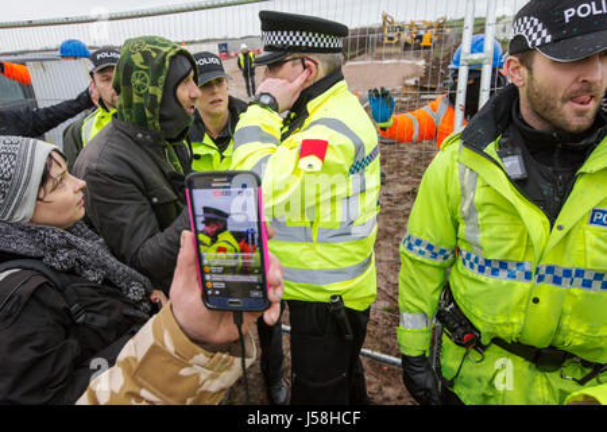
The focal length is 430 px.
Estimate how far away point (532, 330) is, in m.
1.017
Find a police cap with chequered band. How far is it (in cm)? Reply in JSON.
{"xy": [297, 35], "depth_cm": 130.2}
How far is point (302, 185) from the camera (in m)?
1.146
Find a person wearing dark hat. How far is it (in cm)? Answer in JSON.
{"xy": [316, 200], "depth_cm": 119.8}
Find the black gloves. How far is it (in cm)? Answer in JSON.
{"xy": [420, 380], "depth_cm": 126.2}
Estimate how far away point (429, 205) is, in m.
1.189
